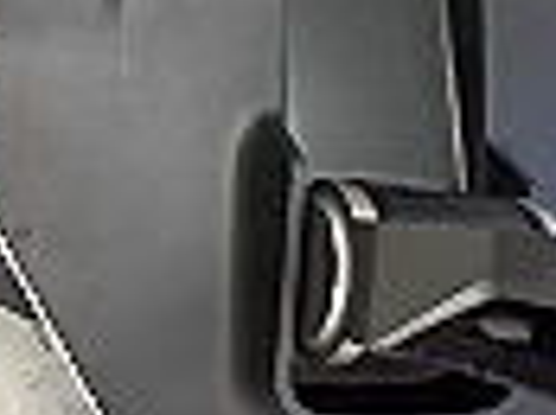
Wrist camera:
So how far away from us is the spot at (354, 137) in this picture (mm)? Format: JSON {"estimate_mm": 500}
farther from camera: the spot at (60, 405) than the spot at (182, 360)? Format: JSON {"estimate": true}
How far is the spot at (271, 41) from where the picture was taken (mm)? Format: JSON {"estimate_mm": 447}
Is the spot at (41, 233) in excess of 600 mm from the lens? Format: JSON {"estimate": false}
